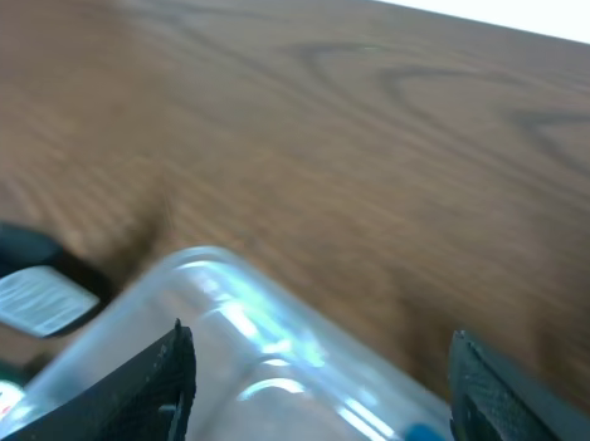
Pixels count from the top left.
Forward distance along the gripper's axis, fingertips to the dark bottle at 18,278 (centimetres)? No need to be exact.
10 cm along the approach axis.
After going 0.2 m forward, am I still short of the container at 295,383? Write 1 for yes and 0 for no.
0
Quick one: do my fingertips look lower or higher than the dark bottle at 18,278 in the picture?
In the picture, the fingertips appear lower than the dark bottle at 18,278.
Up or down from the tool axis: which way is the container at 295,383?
You'd move down.
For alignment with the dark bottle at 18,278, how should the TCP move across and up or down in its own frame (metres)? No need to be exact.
It's 0.15 m left and 0.04 m down.
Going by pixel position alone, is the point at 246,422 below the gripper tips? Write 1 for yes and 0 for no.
1.
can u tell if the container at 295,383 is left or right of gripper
Easy: left.
